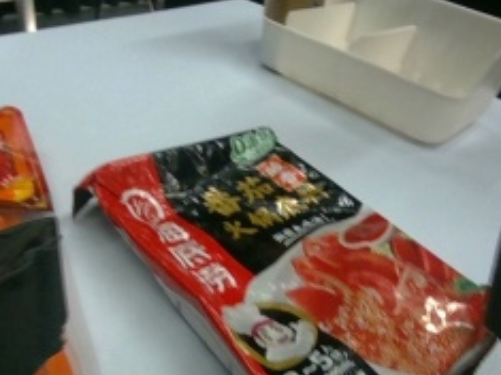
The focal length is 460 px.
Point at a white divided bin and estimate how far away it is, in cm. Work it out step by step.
Position in the image: (393, 50)
Edge pixels: (286, 22), (496, 91)
Size in the image = √((496 − 286)² + (91 − 22)²) = 221 px
Physical size ≈ 20.8 cm
Depth = focal length × physical size / size in the image = 460 × 20.8 / 221 = 43.3 cm
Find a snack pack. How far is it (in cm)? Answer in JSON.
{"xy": [337, 316], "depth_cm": 19.5}
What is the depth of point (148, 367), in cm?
20.1
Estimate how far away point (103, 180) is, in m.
0.246
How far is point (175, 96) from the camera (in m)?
0.407
